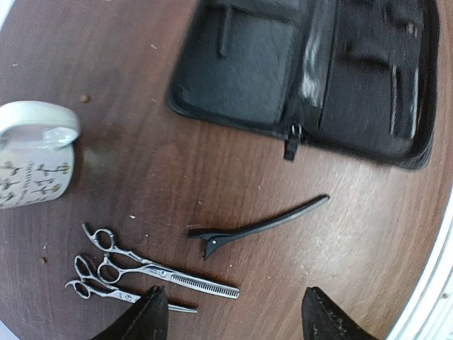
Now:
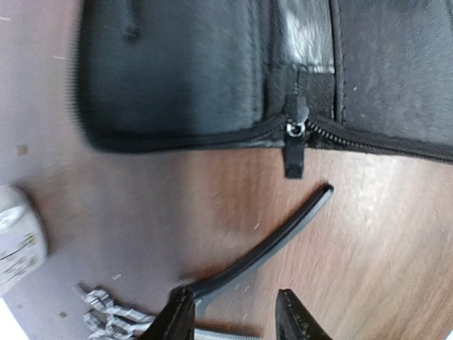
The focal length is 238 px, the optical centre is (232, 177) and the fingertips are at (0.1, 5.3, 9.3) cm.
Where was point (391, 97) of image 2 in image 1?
[350, 122]
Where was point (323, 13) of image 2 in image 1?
[324, 75]
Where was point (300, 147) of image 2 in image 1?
[296, 141]
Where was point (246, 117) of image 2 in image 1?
[271, 118]
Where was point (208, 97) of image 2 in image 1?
[252, 101]
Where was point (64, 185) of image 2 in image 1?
[120, 133]
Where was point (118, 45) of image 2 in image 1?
[210, 58]
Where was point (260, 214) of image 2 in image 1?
[263, 179]
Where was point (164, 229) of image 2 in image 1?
[194, 180]
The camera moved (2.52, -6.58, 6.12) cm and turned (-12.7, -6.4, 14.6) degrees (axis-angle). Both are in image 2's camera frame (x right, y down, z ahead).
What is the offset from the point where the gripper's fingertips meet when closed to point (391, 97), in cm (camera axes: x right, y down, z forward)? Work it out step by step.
Same point in image 1: (350, 122)
Lens distortion: noticeable, but triangulation still works here
Corrected for the turn = (350, 122) rotated by (12.7, 6.4, -14.6) degrees = (371, 19)
Shift in y = 19 − 97 = -78 px
Pixels from centre = 19 − 177 = -158 px
Depth = (focal length × move down − pixels from centre × move ahead) / shift = (238 × (-6.58) − (-158) × 6.12) / (-78) = (-1566.04 − (-966.96)) / (-78) = -599.08 / (-78) = 7.7 cm
Right of the camera ≈ 6.3 cm
Down from the camera ≈ -3.2 cm
From the fingertips = (right, down, depth) − fingertips = (6.3, -3.2, 7.7) − (0.1, 5.3, 9.3) = (6.2, -8.5, -1.6) cm
Would closing now pinch that exact spot? no
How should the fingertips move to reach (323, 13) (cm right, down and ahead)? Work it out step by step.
Same point in image 1: (324, 75)
Lens distortion: too large to triangulate
Depth ≈ 7.7 cm
Right of the camera ≈ 3.7 cm
Down from the camera ≈ -6.6 cm
From the fingertips = (right, down, depth) − fingertips = (3.7, -6.6, 7.7) − (0.1, 5.3, 9.3) = (3.6, -11.9, -1.6) cm
Would closing now pinch that exact spot? no
